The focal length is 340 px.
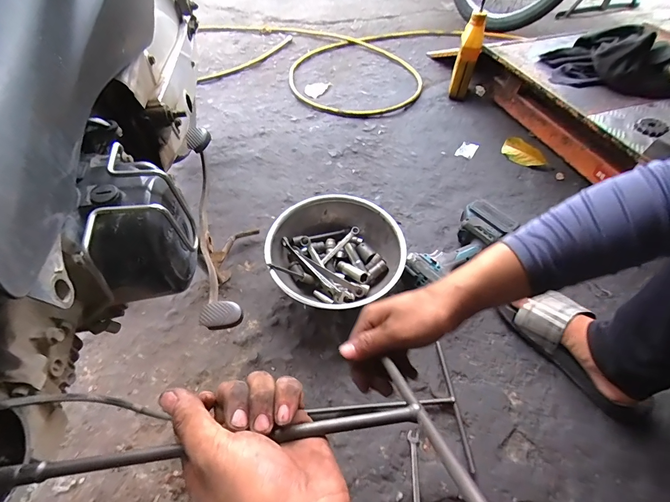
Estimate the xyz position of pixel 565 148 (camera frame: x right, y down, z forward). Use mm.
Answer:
(605, -269, 881)

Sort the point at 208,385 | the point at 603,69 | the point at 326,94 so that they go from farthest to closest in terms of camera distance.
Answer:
the point at 326,94 → the point at 603,69 → the point at 208,385

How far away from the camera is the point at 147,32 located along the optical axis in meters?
0.443

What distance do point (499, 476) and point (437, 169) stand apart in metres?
0.694

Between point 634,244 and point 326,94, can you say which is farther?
point 326,94

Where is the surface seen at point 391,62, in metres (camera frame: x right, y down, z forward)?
(0.226, -0.750, 1.332)

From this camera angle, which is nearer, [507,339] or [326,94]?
[507,339]

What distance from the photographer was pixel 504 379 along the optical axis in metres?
0.571

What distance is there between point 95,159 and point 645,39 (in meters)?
1.125

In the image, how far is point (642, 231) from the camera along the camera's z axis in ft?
0.947

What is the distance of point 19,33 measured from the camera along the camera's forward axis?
246 millimetres

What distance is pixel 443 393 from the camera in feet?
1.806

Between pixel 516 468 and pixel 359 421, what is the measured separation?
410 mm

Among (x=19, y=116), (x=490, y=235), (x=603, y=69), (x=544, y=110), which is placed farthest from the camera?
(x=544, y=110)

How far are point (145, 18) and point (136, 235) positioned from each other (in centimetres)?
33.0

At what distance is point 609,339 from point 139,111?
0.734 m

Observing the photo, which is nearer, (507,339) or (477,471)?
(477,471)

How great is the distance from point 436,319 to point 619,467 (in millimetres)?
442

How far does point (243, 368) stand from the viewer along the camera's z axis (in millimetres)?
591

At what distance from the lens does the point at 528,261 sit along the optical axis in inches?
12.40

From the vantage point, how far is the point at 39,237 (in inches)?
8.81

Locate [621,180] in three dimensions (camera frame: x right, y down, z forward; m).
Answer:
(0.275, -0.067, 0.322)

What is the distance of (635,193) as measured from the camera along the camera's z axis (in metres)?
0.301
